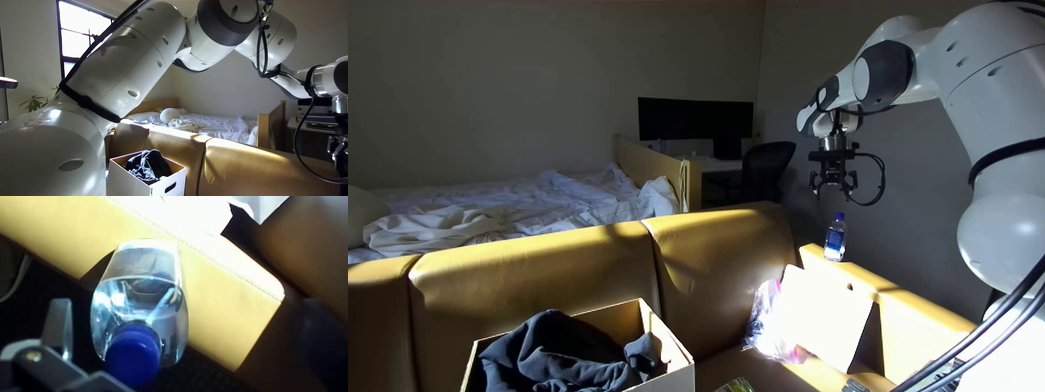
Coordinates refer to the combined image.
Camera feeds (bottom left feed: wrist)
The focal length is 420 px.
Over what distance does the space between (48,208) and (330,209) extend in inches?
9.88

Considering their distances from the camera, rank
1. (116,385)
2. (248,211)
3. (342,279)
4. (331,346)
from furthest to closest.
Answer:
(248,211) → (342,279) → (331,346) → (116,385)

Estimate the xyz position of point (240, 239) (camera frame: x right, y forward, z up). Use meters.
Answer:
(0.071, 0.475, 0.060)

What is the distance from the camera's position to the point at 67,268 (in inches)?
15.13

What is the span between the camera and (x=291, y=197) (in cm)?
43.5

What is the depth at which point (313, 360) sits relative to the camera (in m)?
0.160

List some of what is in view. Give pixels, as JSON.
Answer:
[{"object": "bottle", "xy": [144, 299]}]

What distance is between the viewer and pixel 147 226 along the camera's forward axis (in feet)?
1.251

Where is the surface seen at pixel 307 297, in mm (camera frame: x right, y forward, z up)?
(121, 411, -2)

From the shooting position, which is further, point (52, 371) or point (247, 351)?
point (247, 351)

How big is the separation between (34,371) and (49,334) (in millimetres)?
22

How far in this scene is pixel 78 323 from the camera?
1.040m

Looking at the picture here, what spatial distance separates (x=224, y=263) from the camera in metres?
0.399

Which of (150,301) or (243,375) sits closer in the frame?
(150,301)

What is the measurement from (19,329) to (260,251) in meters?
0.822

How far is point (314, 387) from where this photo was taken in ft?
1.423

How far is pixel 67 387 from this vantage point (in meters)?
0.093
